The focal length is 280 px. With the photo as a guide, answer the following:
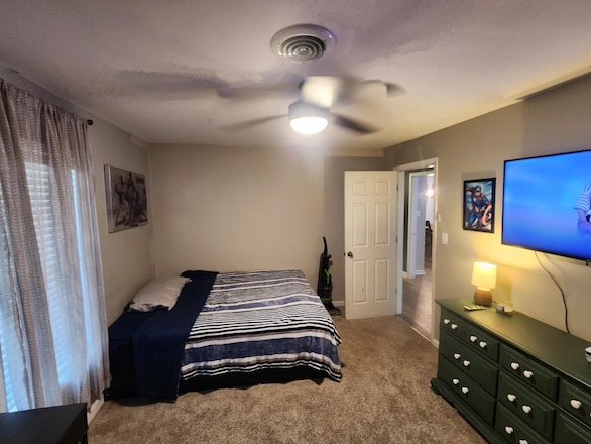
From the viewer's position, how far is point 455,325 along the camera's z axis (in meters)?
2.18

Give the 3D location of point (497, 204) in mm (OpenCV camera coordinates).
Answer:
(1647, -146, 2271)

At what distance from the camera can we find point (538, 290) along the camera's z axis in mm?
1979

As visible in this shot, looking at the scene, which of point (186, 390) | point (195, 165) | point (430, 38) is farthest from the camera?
point (195, 165)

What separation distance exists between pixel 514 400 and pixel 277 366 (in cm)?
165

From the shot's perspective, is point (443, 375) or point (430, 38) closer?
point (430, 38)

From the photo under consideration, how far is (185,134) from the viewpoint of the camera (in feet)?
9.97

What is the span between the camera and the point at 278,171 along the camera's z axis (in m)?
3.92

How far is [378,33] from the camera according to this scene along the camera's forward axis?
3.78 feet

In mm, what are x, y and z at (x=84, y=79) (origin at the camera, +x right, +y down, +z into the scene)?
(-1210, -818, 1558)

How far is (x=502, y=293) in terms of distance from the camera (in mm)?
2256

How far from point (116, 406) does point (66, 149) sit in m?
2.00

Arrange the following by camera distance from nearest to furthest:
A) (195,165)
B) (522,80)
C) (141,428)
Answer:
(522,80) < (141,428) < (195,165)

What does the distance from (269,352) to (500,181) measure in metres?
2.38

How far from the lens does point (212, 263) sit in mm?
3889

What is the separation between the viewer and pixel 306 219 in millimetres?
4052

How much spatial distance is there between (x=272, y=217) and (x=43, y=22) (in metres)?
3.08

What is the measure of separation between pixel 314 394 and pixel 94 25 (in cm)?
271

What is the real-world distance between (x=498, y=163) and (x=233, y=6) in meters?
2.28

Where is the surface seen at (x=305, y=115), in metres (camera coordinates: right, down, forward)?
(0.06, -0.72, 1.85)

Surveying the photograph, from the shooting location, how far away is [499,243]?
2.27 meters

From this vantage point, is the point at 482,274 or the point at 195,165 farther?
the point at 195,165

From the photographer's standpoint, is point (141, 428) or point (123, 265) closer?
point (141, 428)
